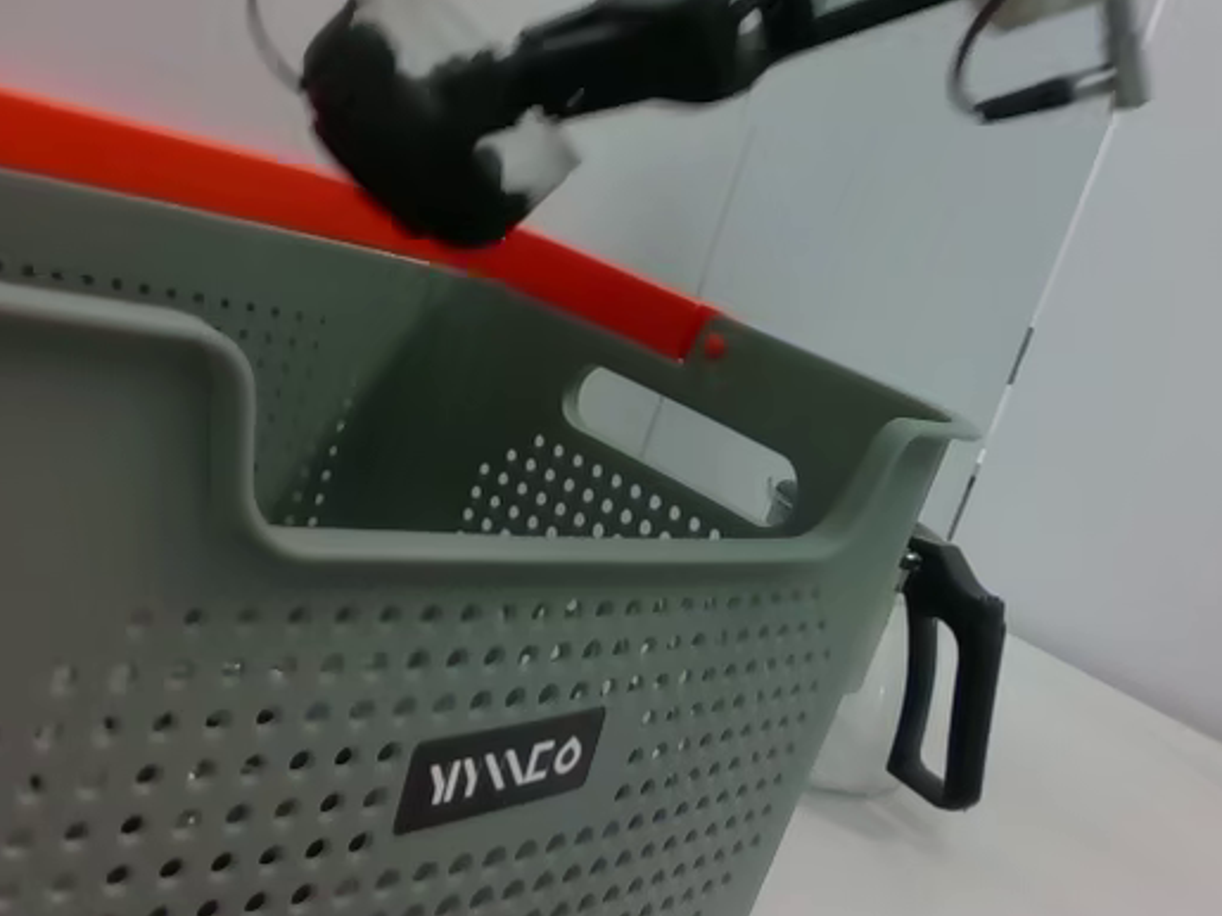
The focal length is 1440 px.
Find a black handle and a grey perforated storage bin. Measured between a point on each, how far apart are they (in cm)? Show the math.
Black handle: pixel (945, 592), depth ≈ 60.7 cm
Grey perforated storage bin: pixel (212, 456), depth ≈ 23.9 cm
Difference in the image plane ≈ 21.1 cm
Depth difference = 60.7 - 23.9 = 36.8 cm
Total distance = sqrt(difference in the image plane^2 + depth difference^2) = sqrt(21.1^2 + 36.8^2) = 42.4 cm
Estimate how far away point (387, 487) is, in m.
0.584
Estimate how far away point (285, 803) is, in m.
0.284
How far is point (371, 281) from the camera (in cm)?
55.7
